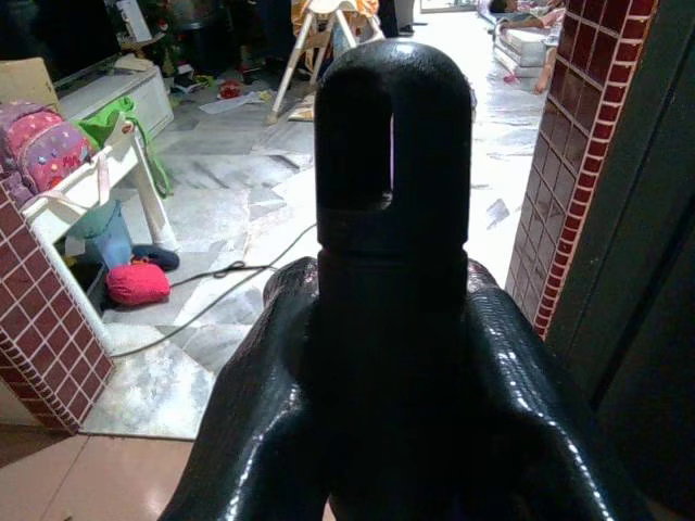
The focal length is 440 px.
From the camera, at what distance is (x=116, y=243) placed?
1.325m

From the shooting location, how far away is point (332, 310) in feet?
0.209

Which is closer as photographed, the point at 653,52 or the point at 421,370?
the point at 421,370

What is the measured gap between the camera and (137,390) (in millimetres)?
1023

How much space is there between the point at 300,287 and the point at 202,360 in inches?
42.89

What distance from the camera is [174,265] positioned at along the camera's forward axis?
1354 millimetres

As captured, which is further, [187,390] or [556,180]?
[187,390]

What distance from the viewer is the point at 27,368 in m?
0.823

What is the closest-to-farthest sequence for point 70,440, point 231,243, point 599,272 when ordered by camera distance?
point 599,272 < point 70,440 < point 231,243

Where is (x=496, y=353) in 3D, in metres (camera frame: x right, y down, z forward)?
(0.020, 0.013, 0.061)

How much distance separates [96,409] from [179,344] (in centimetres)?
22.5

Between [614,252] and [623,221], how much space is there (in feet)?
0.156

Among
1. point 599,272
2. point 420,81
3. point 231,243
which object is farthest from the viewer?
point 231,243

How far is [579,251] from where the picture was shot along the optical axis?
0.574m

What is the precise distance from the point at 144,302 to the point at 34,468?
0.462 meters

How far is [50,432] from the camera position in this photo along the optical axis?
95.6 centimetres

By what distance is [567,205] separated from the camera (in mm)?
555

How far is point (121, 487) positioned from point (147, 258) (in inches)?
26.54

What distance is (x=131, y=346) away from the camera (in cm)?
112.5

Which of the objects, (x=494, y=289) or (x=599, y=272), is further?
(x=599, y=272)

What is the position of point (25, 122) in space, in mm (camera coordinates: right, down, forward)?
(-678, -281, 926)

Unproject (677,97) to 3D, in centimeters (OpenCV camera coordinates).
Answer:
(32.8, -15.9, 44.2)

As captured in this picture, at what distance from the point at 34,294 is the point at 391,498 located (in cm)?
97.5
